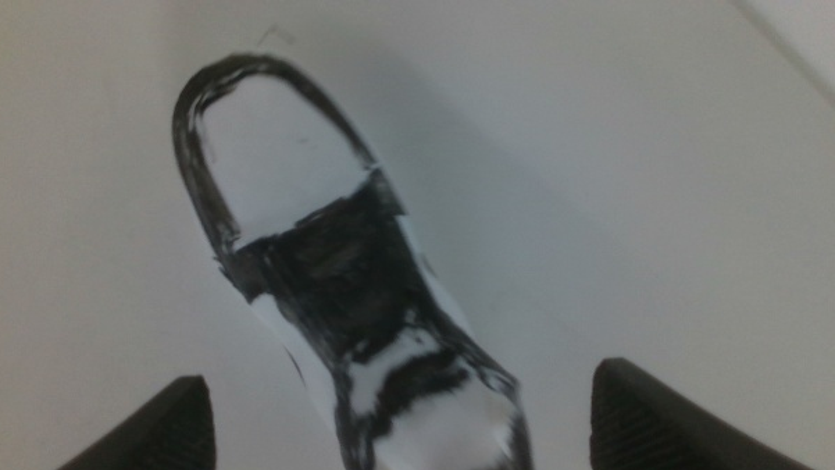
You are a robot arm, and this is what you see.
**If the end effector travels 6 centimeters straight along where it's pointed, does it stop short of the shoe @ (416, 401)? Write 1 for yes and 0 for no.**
0

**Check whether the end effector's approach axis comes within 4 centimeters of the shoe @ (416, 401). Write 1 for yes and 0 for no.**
1

